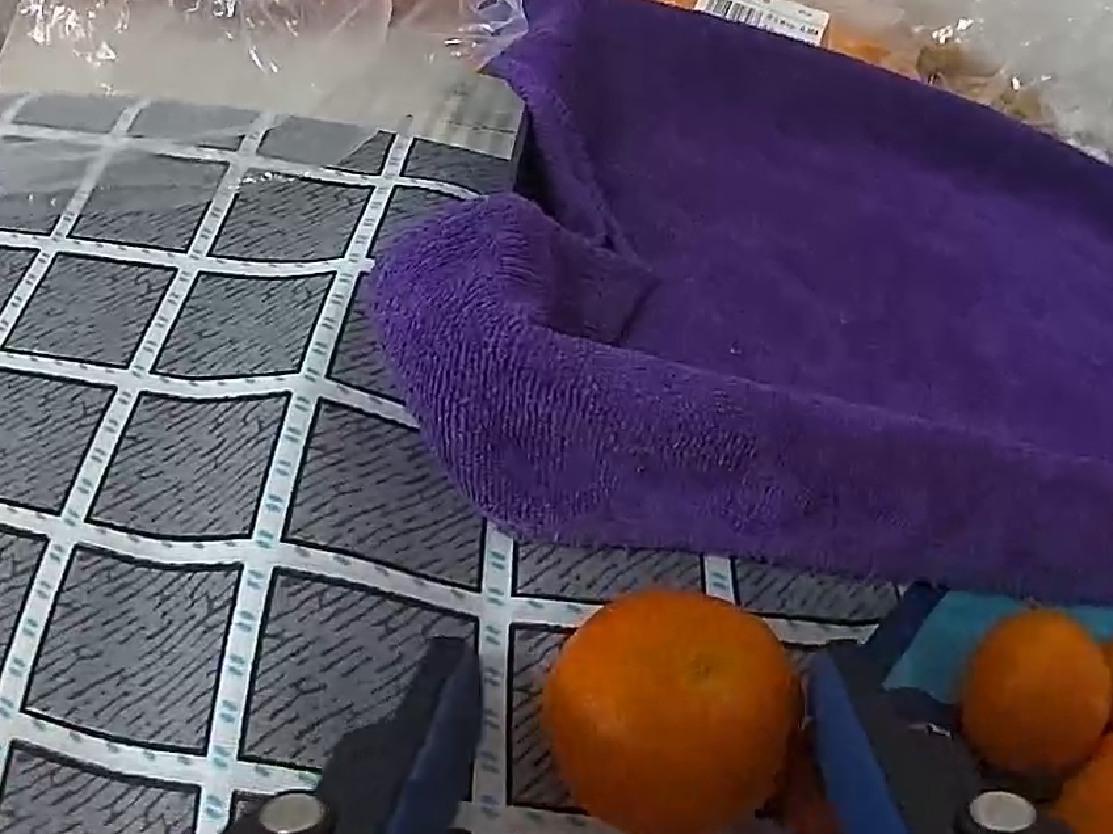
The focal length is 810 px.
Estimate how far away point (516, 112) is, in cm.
23.3
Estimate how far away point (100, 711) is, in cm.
10.3
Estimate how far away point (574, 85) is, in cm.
22.2
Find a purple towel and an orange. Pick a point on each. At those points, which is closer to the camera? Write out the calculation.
Purple towel: at (799, 308), depth ≈ 21.1 cm
Orange: at (668, 699), depth ≈ 10.7 cm
Depths: 10.7 < 21.1
Closer to the camera: orange
